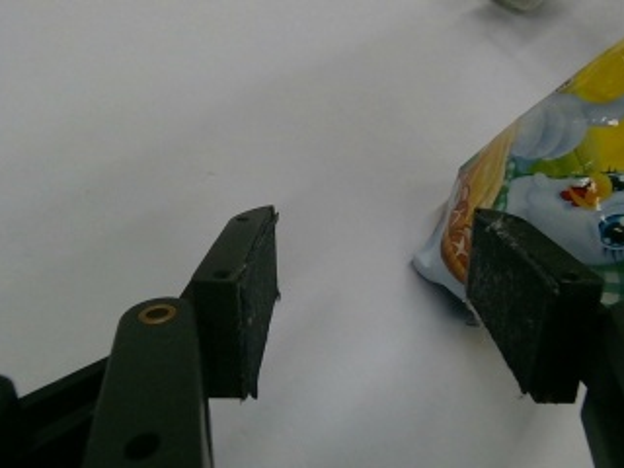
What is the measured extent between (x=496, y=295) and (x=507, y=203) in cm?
6.1

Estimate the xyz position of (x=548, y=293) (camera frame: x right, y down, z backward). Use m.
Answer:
(0.041, 0.010, -0.071)

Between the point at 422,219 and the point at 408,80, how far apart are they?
0.09 meters

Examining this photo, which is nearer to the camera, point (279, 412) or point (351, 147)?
point (279, 412)

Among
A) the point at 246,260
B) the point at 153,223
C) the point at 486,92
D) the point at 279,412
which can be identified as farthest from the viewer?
the point at 486,92

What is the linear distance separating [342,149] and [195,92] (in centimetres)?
7.5

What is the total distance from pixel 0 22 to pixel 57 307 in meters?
0.14

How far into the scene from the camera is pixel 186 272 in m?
0.16

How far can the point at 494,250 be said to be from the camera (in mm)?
91

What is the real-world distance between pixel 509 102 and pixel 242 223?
0.23 meters

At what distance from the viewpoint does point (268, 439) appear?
0.14 metres

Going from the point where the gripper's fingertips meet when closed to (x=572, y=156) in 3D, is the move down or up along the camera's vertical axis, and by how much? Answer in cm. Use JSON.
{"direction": "up", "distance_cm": 2.5}

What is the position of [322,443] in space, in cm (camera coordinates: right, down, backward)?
(0.4, 7.3, -14.7)

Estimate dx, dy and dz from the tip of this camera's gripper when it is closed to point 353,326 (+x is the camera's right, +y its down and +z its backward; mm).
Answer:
(2, 35, -58)

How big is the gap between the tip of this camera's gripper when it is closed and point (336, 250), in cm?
7.3

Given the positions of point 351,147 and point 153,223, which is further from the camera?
point 351,147

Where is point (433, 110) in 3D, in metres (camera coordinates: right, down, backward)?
(0.070, -0.071, -0.240)

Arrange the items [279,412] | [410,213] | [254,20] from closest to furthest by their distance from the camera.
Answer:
[279,412] < [410,213] < [254,20]

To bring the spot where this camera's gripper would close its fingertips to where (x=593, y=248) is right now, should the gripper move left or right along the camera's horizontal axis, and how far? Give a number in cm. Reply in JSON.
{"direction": "right", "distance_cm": 6.3}

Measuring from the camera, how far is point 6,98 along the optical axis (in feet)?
0.59

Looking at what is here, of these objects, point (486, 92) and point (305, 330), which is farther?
point (486, 92)

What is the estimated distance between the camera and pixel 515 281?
82mm

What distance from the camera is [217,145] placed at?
19.4 centimetres

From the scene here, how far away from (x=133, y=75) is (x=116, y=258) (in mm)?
94

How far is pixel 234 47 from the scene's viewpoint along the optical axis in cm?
22.5

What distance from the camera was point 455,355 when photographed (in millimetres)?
173

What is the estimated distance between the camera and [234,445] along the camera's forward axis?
14.1 cm
